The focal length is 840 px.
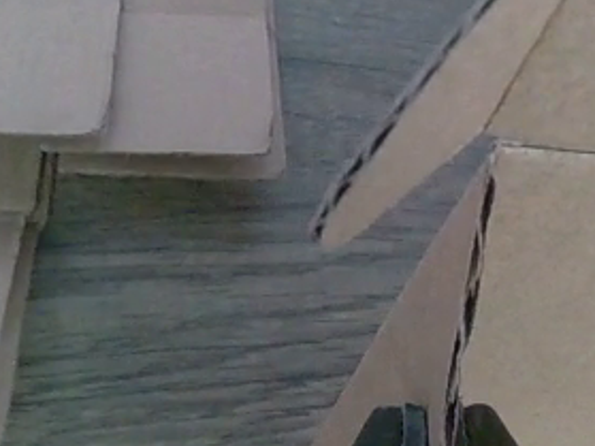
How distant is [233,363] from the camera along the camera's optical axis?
0.739 ft

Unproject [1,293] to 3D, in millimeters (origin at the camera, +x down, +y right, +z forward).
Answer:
(15, -62, 192)

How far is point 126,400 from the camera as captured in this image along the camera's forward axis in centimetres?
21.7

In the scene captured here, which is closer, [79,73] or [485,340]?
[485,340]

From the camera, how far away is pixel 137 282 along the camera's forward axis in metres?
0.228

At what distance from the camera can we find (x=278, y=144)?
23.1 cm

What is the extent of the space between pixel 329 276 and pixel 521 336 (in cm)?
11.5

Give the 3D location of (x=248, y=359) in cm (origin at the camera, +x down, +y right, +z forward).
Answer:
(3.5, -1.2, 22.6)

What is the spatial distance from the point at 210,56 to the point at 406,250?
79 mm

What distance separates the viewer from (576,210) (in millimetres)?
101

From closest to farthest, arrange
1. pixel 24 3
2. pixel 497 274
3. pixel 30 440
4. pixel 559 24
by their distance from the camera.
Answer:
pixel 559 24, pixel 497 274, pixel 30 440, pixel 24 3

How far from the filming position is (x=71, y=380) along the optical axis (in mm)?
216

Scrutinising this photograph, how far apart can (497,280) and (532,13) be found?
1.92 inches

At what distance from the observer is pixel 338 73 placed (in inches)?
10.39

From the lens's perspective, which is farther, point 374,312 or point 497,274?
point 374,312

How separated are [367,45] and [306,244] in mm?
73

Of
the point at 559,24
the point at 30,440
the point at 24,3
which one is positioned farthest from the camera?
the point at 24,3

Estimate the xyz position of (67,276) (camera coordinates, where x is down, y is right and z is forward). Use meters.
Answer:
(0.013, -0.057, 0.225)

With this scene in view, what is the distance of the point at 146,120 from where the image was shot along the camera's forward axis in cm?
21.8

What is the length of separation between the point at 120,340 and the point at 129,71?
0.070 metres

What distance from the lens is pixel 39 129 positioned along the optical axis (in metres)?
0.206

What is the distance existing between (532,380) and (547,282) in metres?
0.031
